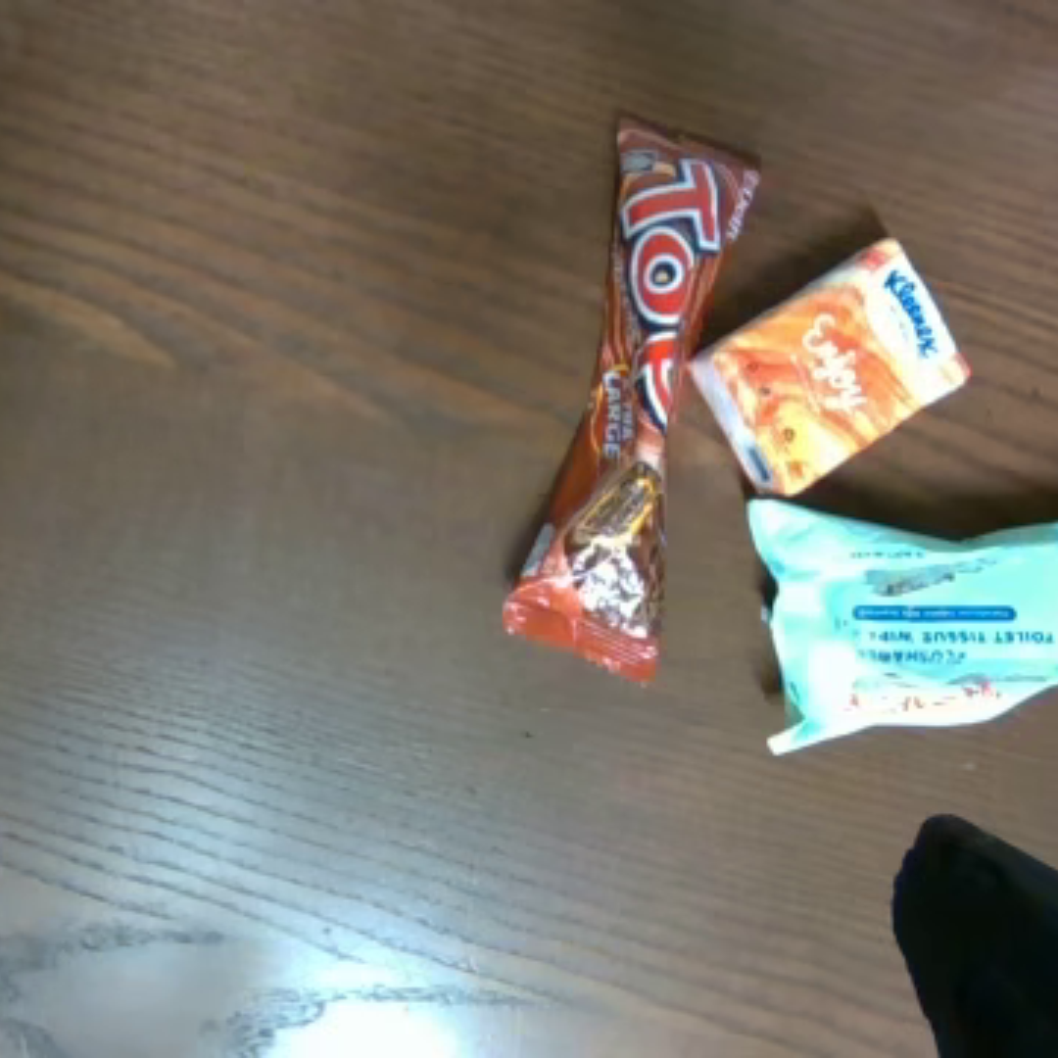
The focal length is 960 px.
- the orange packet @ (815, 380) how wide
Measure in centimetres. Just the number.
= 5.3
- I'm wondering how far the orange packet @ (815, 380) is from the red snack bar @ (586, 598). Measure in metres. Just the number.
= 0.099
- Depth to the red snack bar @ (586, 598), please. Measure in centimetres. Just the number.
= 30.0
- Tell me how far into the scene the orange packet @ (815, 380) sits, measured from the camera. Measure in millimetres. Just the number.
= 297
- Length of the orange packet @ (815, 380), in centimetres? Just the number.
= 7.5
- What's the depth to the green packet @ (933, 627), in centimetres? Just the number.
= 28.7
